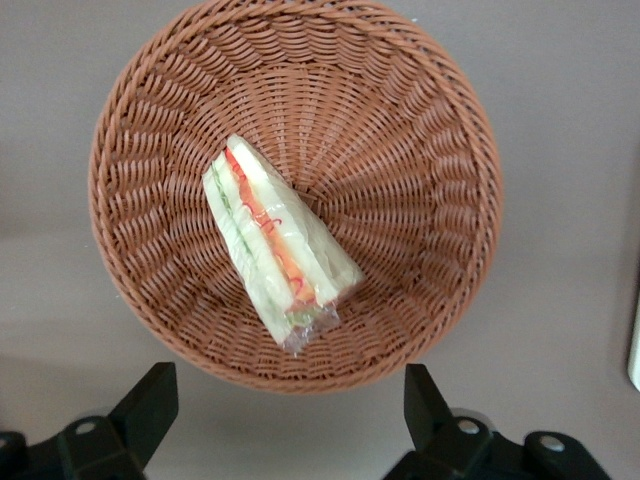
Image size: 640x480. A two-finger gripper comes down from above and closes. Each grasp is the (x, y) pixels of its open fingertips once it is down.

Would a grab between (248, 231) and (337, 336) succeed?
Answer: No

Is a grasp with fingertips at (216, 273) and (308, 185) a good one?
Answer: Yes

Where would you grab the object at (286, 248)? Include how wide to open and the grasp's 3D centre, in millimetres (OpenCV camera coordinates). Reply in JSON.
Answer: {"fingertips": [[232, 299], [325, 216]], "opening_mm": 81, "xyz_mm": [-28, 9, 242]}

